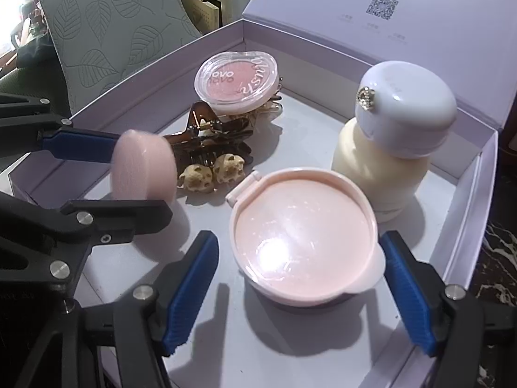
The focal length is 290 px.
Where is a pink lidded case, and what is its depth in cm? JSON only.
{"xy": [304, 241], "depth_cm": 10.8}
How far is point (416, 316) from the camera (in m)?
0.074
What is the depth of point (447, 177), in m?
0.196
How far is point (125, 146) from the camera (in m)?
0.133
